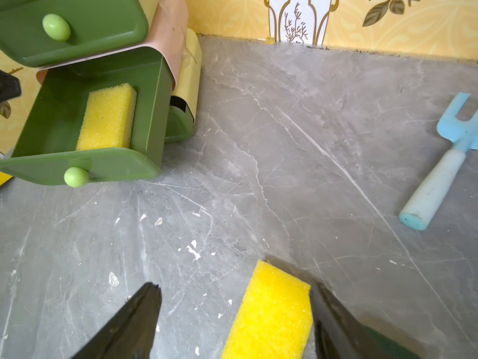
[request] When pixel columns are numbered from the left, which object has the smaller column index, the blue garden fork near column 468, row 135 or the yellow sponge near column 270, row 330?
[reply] the yellow sponge
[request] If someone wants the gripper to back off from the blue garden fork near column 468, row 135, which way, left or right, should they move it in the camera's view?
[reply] left
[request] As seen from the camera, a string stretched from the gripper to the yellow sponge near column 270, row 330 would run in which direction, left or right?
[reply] right
